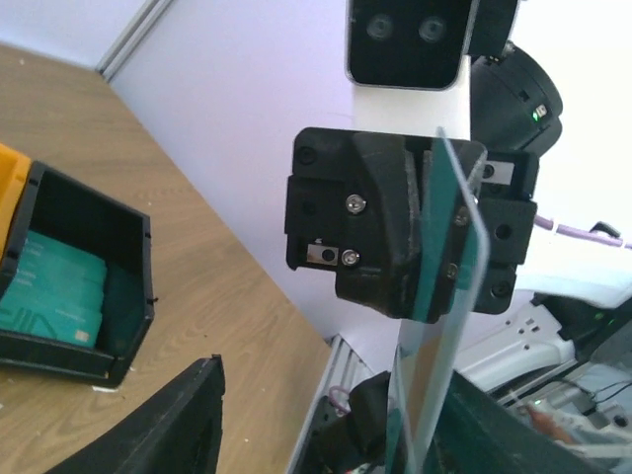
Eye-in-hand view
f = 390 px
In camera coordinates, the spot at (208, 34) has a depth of 73.2 cm.
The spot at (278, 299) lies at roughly 72.0 cm from the camera.
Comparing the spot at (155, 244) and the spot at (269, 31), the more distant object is the spot at (269, 31).
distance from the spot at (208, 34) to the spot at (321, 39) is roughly 22.1 cm
